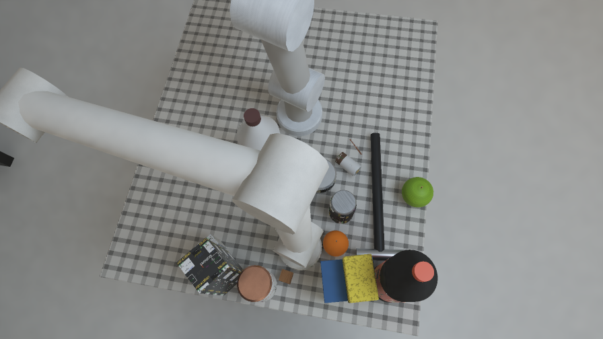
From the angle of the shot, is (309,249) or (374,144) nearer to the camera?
(309,249)

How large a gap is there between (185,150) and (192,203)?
1.806 ft

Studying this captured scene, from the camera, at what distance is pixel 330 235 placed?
862 millimetres

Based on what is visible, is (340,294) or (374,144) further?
(374,144)

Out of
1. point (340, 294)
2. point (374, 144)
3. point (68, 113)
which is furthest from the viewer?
point (374, 144)

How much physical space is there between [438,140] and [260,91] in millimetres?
1201

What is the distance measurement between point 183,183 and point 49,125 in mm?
465

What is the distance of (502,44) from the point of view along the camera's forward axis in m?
2.115

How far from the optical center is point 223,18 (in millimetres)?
1153

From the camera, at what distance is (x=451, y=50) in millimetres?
2114

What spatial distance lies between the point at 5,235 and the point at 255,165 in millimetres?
2055

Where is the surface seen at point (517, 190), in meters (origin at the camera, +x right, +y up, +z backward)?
(1.057, -0.101, -1.822)

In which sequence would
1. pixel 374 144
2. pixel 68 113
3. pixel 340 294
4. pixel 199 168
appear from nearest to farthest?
pixel 199 168, pixel 68 113, pixel 340 294, pixel 374 144

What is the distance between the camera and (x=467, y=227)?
1.770 m

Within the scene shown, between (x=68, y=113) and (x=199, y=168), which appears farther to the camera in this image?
(x=68, y=113)

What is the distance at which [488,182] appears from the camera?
1840 mm

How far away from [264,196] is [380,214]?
0.577 meters

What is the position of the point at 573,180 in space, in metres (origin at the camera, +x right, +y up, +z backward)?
(1.335, -0.055, -1.827)

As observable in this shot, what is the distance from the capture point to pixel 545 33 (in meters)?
2.126

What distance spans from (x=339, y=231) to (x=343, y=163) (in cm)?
17.4

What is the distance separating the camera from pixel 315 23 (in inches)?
44.57

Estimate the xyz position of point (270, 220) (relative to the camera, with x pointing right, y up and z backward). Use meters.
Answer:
(-0.033, -0.055, -0.400)

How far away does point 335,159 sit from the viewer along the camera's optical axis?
3.208 ft
